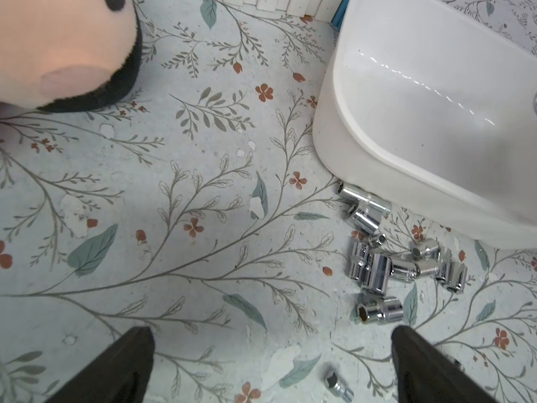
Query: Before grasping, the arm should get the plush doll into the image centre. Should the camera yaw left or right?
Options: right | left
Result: left
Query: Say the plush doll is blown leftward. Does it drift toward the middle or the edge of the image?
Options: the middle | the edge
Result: the edge
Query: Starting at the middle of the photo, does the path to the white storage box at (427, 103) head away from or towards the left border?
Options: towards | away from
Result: away from
